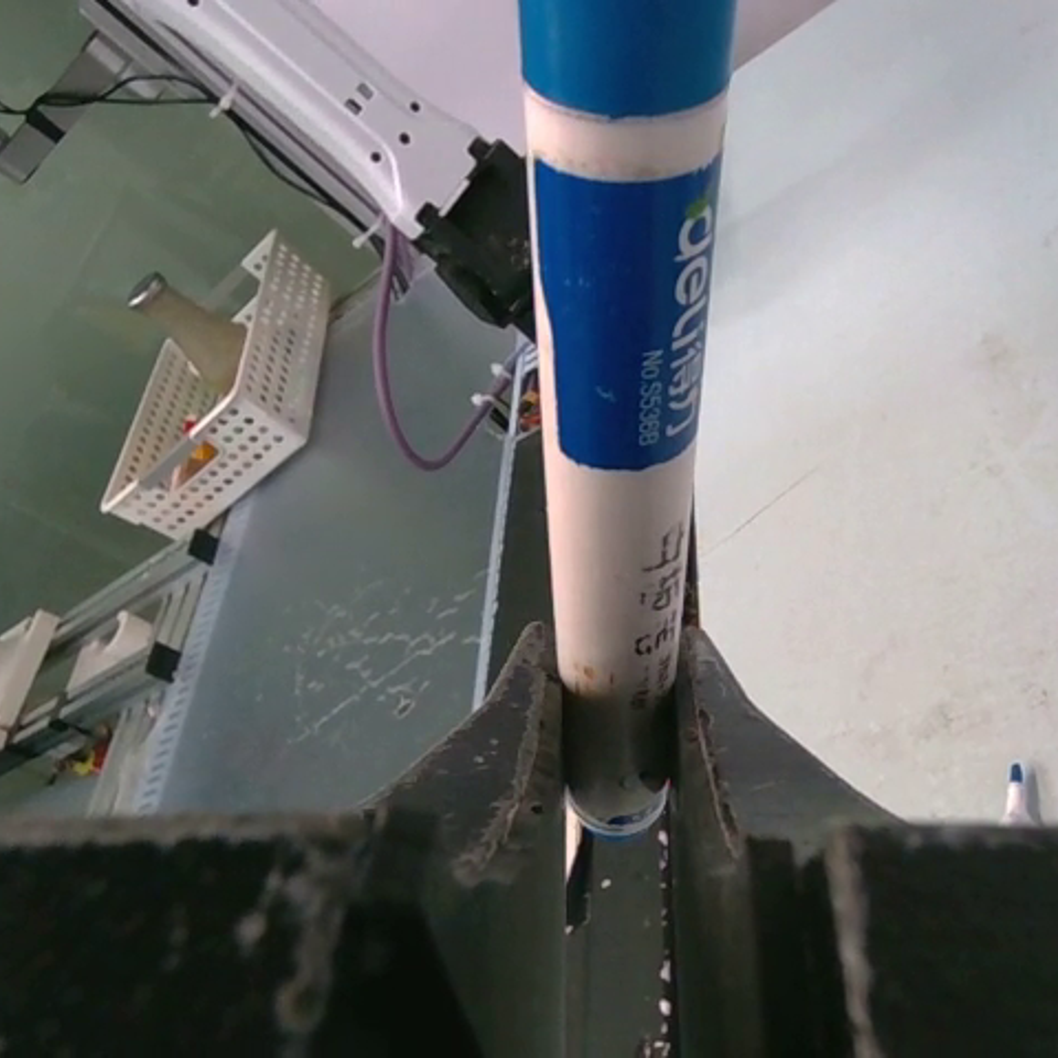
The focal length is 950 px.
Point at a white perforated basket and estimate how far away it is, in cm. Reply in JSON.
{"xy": [252, 428], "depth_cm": 84.6}
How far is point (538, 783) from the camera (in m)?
0.089
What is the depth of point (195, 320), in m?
0.873
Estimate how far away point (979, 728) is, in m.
0.347
